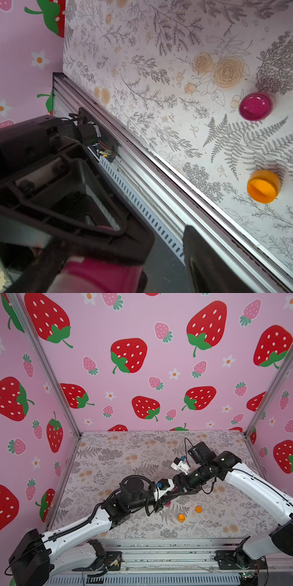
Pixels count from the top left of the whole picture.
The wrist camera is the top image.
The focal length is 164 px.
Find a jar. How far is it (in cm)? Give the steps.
Position in the image: (105, 275)
Endpoints: (58, 274), (141, 274)
Size in the image = 141 − 58 = 83 px
True size ≈ 3.7 cm
Distance = focal length × true size / size in the image = 164 × 3.7 / 83 = 7.3 cm
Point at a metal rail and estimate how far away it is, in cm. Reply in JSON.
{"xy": [161, 178], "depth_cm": 37.3}
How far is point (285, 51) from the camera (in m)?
0.191
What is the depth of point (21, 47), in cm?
52.9
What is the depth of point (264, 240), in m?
0.249
